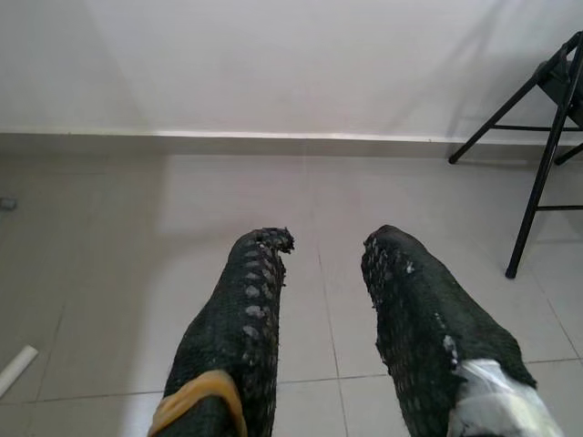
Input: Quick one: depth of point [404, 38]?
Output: 0.903 meters
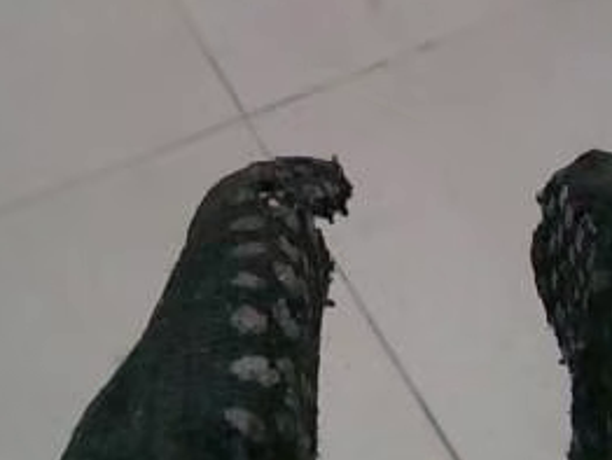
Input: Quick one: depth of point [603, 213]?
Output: 0.081 meters
